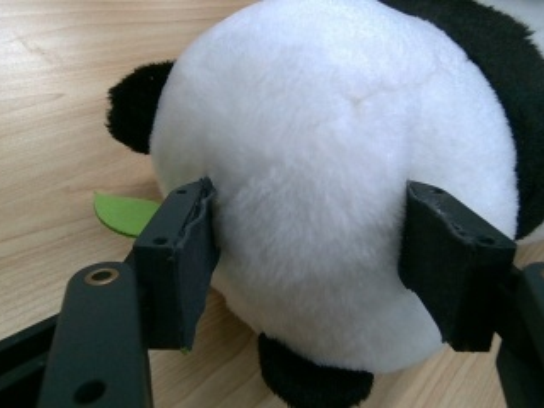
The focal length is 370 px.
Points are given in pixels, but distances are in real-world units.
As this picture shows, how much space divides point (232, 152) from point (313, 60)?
37mm

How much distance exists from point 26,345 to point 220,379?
86 mm

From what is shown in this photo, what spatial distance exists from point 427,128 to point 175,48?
0.195 m

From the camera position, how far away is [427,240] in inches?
3.12

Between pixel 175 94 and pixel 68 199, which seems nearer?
pixel 175 94

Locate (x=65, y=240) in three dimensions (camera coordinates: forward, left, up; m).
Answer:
(0.146, 0.083, -0.015)

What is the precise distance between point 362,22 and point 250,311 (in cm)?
9.9

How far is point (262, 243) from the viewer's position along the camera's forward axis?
108 millimetres

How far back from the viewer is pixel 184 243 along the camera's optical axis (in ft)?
0.240

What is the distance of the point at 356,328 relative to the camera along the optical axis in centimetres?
11.1

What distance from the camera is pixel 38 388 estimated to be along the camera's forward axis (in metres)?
0.062

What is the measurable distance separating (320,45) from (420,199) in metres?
0.059

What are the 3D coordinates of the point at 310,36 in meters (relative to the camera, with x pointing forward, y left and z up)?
(0.114, -0.012, 0.052)

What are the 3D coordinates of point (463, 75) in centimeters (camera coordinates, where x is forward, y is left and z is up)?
(11.7, -6.1, 4.1)

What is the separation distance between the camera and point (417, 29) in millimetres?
120

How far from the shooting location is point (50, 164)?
16.4 centimetres

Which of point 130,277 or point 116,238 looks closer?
point 130,277

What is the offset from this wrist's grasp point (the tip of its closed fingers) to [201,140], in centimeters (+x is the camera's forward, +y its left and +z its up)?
(0.3, 3.0, 2.8)

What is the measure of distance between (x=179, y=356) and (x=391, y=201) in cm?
9.8

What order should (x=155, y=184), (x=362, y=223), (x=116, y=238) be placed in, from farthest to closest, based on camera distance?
(x=155, y=184), (x=116, y=238), (x=362, y=223)

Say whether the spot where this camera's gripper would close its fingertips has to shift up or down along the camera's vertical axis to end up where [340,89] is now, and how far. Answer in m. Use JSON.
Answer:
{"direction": "up", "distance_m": 0.041}

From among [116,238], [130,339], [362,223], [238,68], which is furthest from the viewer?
[116,238]

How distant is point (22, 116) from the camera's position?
173 mm

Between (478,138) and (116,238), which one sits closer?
(478,138)

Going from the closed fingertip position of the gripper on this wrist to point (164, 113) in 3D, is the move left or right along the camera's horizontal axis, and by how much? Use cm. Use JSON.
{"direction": "left", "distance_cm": 4.6}

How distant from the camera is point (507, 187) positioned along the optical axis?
0.120 meters

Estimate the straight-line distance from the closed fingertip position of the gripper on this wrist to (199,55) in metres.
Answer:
0.067
